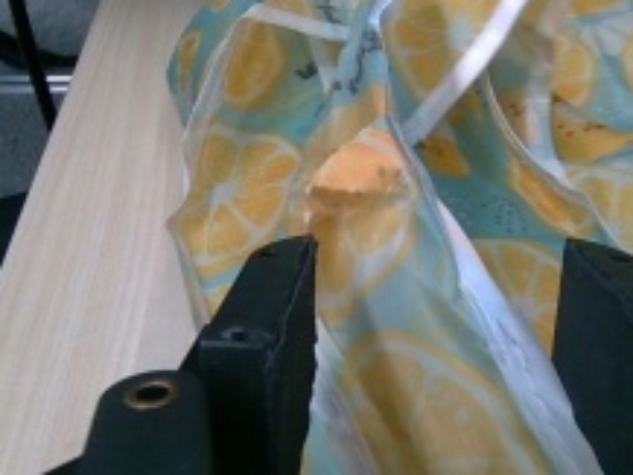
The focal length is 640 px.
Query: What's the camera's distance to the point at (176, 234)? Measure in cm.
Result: Approximately 23.1 cm.
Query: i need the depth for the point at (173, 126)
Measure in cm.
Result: Approximately 28.1 cm.
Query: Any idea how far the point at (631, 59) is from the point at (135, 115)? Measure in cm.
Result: Approximately 21.4 cm.
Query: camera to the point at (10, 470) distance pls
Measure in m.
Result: Approximately 0.207 m.
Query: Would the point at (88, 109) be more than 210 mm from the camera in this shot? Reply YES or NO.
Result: YES.
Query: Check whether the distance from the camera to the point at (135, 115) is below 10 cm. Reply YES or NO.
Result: NO.
